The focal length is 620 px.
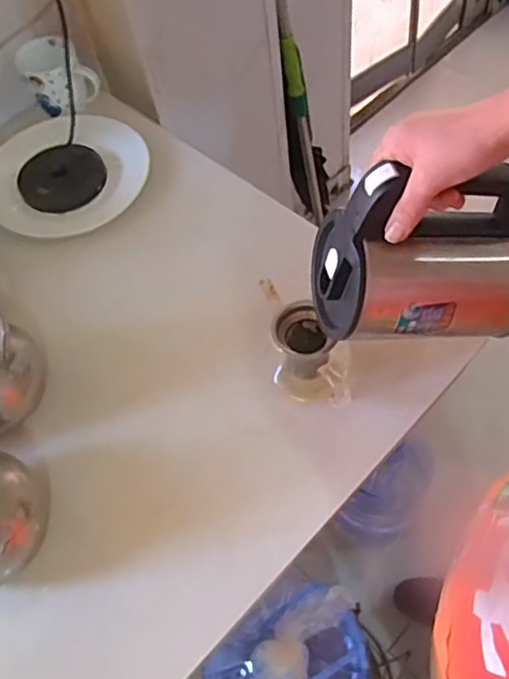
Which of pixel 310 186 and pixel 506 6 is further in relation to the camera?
pixel 506 6

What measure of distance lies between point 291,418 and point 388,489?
48.8 centimetres

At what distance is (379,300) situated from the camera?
55.6 centimetres

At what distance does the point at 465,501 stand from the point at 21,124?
1.136 meters

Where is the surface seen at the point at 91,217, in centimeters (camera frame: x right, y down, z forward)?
(-22.0, -16.2, 88.2)

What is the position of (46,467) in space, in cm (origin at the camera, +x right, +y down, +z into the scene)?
(-22.9, 14.4, 69.5)

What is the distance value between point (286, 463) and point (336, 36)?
4.128ft

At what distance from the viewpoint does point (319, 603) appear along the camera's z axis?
69.1 cm

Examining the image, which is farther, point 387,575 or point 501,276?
point 387,575

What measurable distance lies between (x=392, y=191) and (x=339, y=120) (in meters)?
1.359

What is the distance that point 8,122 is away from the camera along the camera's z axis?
101.6 centimetres

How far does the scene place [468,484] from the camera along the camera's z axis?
1.377 meters

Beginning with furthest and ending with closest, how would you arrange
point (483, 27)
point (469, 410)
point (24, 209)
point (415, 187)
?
point (483, 27) > point (469, 410) > point (24, 209) > point (415, 187)

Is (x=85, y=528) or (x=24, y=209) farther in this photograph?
(x=24, y=209)

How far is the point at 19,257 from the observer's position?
0.865 meters

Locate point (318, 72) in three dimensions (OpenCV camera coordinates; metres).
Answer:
(0.170, -0.679, 1.654)

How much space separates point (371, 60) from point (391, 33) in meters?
0.100

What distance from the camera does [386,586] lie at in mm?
1261

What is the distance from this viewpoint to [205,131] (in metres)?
1.326

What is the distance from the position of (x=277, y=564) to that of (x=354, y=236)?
34.7cm

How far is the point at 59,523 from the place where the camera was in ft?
2.171

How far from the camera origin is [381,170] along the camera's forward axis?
20.06 inches

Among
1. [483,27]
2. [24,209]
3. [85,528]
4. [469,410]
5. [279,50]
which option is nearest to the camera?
[85,528]
